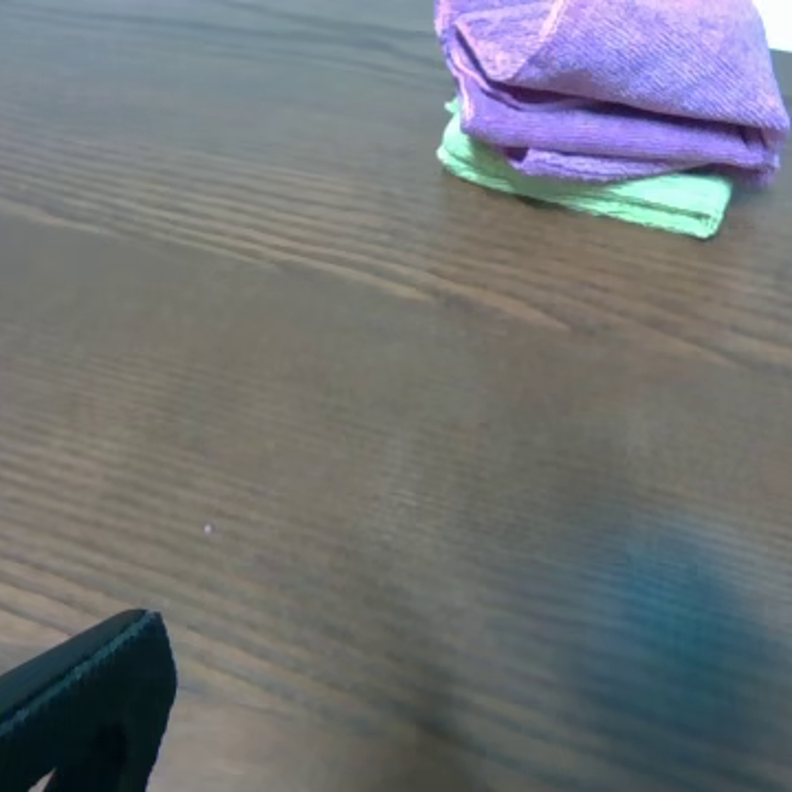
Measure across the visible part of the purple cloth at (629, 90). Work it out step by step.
Actual size ≈ 14.2 cm
Opposite edges: (460, 90), (777, 90)
Apparent size = 777 − 460 = 317 px
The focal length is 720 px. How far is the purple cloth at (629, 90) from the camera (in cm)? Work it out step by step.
Depth = focal length × actual size ÷ apparent size = 720 × 14.2 ÷ 317 = 32.3 cm
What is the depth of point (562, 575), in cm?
23.7
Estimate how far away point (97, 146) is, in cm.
38.8
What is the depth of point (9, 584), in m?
0.223
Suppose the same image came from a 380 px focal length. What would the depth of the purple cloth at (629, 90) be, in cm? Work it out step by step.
Depth = focal length × actual size ÷ apparent size = 380 × 14.2 ÷ 317 = 17.0 cm
